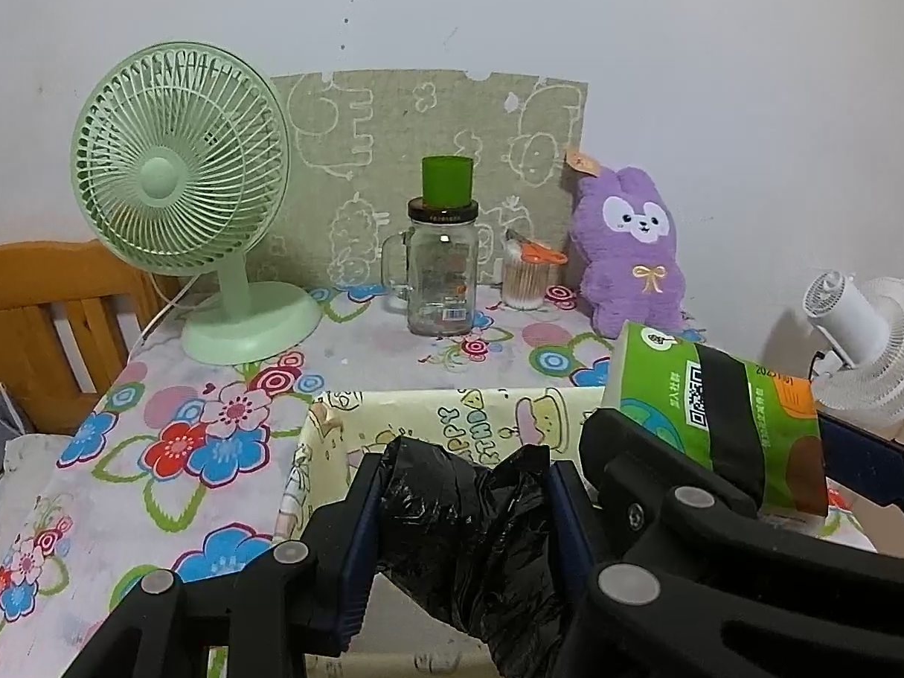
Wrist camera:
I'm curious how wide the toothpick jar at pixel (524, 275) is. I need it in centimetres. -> about 6.7 centimetres
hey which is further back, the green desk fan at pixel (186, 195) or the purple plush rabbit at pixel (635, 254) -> the purple plush rabbit
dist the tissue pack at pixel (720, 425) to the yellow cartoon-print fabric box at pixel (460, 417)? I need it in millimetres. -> about 164 millimetres
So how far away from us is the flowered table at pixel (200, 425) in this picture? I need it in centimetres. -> about 35.7 centimetres
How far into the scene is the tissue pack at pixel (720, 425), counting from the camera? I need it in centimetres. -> about 11.1 centimetres
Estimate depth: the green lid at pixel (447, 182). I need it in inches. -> about 16.8 inches
